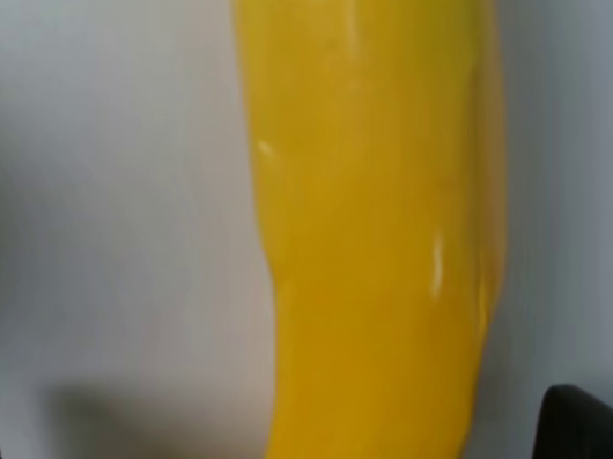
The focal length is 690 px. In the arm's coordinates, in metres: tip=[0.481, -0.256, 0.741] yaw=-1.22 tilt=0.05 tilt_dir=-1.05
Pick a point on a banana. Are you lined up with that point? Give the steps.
Banana: at (370, 231)
Going straight down, the gripper lands at: (266, 408)
Error right in the picture ≈ 0.016 m
Error up in the picture ≈ 0.034 m
Picture right, in the arm's axes = (cos(yaw), sin(yaw)) = (cos(-1.22), sin(-1.22)) = (0.344, -0.939)
Picture up, in the arm's axes = (-sin(yaw), cos(yaw)) = (0.939, 0.344)
Move = error right × picture right + error up × picture up = 0.016 × (0.344, -0.939) + 0.034 × (0.939, 0.344) = (0.037, -0.003) m
Goal = tip + move = (0.481, -0.256) + (0.037, -0.003) = (0.518, -0.259) m
Length of the move = √(0.037² + (-0.003)²) = 0.037 m
Lined up (within 0.02 m)? 0.037 ≥ 0.02, so no
